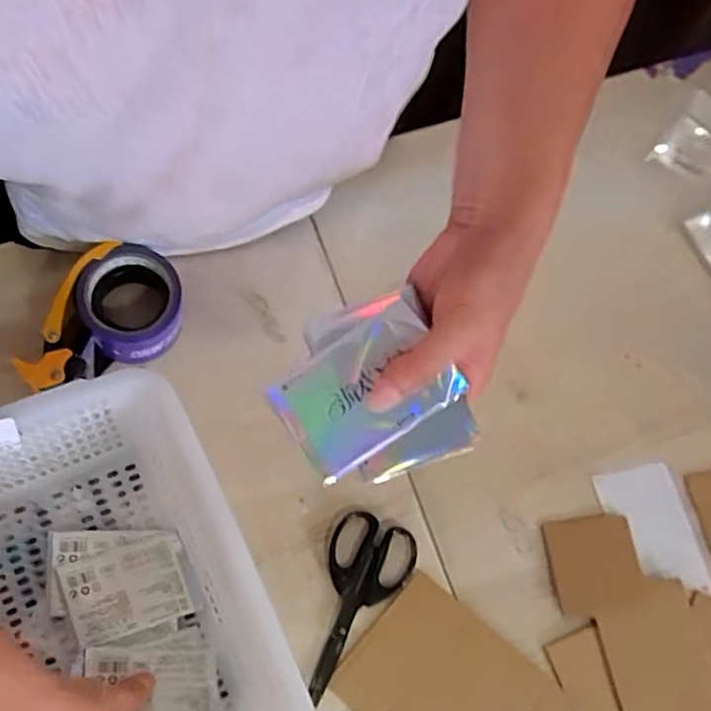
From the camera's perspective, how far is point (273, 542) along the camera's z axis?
59.3 centimetres

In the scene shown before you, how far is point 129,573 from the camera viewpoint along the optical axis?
1.649ft

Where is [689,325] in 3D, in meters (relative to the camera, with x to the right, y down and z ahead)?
(0.322, -0.014, 0.779)

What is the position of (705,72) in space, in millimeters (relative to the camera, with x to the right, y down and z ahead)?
(360, -288, 905)

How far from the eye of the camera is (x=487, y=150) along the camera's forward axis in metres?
0.447

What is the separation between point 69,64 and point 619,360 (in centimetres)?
62.1

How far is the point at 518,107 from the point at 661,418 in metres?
0.413

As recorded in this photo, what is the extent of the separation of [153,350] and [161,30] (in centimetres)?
38.2

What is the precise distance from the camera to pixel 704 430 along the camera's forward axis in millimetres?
730

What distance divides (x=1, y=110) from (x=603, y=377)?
0.619m

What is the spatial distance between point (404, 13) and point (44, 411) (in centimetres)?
34.6

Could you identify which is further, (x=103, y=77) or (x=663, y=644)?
(x=663, y=644)

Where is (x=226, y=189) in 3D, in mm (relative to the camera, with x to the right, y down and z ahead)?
(-85, -97, 422)

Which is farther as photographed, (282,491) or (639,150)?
(639,150)

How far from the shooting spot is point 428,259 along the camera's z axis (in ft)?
1.509

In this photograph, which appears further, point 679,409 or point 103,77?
point 679,409

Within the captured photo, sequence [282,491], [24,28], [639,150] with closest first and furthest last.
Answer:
[24,28], [282,491], [639,150]

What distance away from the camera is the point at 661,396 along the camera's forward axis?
0.739 metres

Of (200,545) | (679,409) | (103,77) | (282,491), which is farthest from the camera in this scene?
(679,409)

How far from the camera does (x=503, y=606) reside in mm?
616

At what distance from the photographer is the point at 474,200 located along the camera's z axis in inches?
17.70

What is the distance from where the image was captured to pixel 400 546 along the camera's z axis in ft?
1.993
